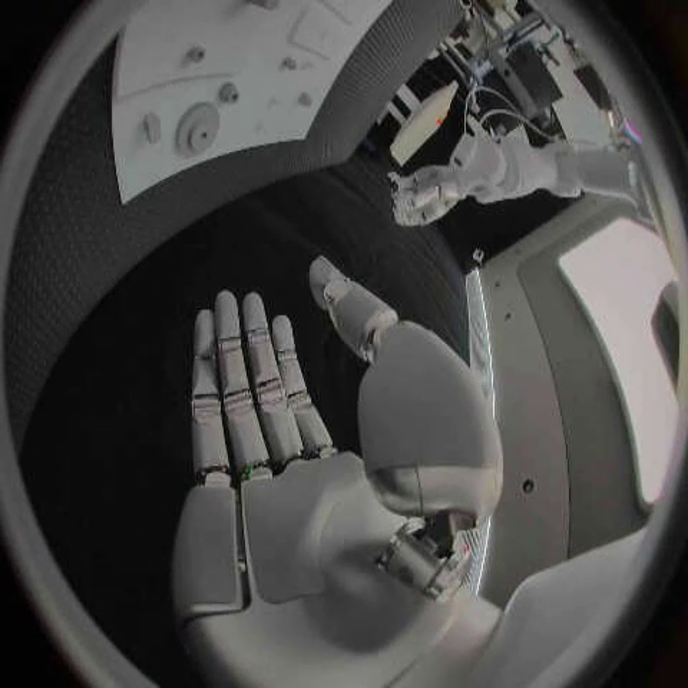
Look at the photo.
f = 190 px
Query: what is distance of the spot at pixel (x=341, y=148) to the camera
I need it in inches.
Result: 22.2 in
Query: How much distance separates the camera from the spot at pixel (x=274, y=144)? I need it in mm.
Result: 294 mm
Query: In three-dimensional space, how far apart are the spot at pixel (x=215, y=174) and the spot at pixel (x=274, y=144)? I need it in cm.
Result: 13.9 cm
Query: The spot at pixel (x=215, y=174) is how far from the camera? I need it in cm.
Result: 22.9 cm
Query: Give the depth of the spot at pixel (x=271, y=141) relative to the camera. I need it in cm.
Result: 27.7 cm
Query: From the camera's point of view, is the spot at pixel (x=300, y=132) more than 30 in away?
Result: no
